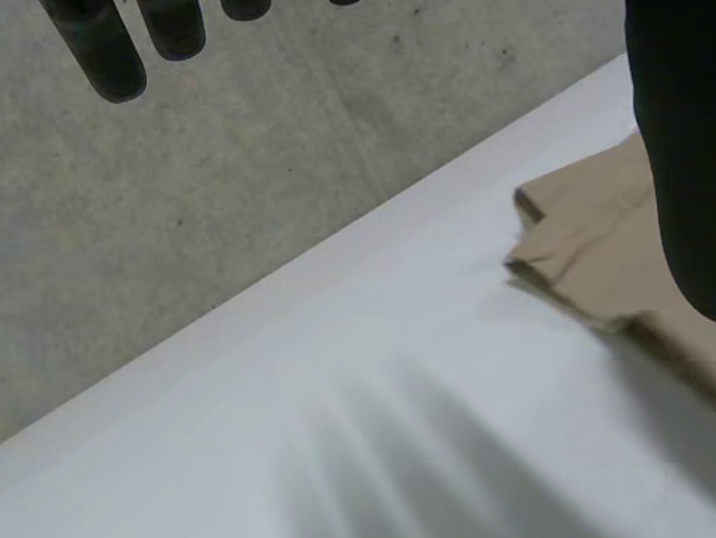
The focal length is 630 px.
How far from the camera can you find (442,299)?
1.423 ft

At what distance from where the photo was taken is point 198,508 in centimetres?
36.4

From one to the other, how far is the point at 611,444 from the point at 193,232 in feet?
1.697

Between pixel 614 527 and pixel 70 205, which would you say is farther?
pixel 70 205

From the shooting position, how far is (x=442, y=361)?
37.0 centimetres

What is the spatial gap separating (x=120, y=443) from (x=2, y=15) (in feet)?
1.377

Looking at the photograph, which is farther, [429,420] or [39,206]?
[39,206]

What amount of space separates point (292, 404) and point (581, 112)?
422 mm

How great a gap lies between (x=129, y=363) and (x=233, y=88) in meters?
0.316

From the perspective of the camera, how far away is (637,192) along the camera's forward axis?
1.320 ft

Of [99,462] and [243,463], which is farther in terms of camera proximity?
[99,462]

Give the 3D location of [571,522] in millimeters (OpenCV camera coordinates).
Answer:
(80, 94, 236)

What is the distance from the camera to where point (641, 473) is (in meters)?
0.240

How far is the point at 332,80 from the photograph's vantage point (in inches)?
26.96

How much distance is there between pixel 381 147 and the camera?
2.344 feet

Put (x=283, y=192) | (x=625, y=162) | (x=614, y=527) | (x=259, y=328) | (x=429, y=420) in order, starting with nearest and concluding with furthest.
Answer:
(x=614, y=527), (x=429, y=420), (x=625, y=162), (x=259, y=328), (x=283, y=192)

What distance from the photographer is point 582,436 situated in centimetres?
26.8

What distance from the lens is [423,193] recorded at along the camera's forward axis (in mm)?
674

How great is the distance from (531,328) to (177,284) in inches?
17.47

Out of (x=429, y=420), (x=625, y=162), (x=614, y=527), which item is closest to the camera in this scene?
(x=614, y=527)

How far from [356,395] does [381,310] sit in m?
0.099

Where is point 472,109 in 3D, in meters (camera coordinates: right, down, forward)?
(0.137, -0.190, 0.736)

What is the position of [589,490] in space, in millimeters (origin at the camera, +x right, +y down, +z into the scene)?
(89, 86, 244)
